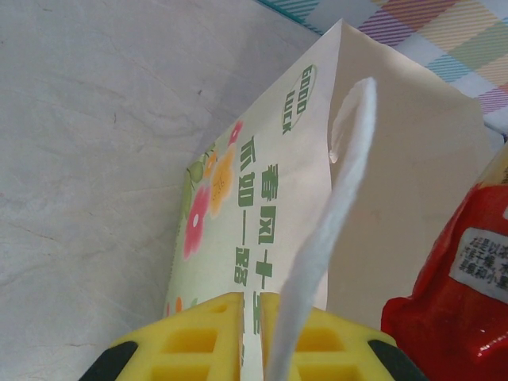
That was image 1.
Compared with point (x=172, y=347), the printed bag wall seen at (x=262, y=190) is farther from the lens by 3.8 inches.
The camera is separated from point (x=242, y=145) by 8.2 inches.
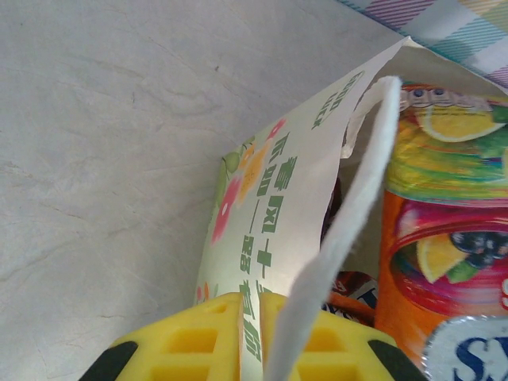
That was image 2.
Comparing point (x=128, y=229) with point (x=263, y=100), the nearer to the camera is point (x=128, y=229).
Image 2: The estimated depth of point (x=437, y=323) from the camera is 4.6 inches.
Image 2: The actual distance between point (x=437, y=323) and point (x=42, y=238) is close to 12.7 inches.
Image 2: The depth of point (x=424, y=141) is 5.2 inches.
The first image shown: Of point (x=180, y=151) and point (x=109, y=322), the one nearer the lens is point (x=109, y=322).
